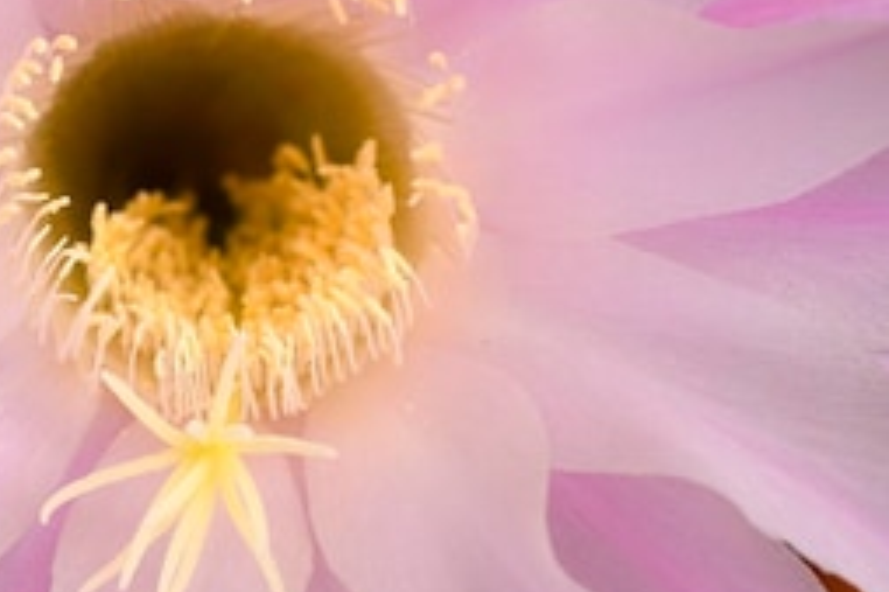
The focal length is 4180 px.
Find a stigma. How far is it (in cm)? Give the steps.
Location: (190, 492)
Opposite edges: (124, 590), (243, 345)
Apparent size = sqrt((243 - 124)^2 + (590 - 345)^2) = 272 px
True size: about 1.5 cm
Distance from the camera = focal length * true size / apparent size = 4180 * 1.5 / 272 = 23.1 cm
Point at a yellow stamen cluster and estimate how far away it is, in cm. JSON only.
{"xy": [218, 225], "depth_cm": 27.6}
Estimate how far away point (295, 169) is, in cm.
27.0
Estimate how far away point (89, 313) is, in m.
0.249
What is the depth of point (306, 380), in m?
0.258
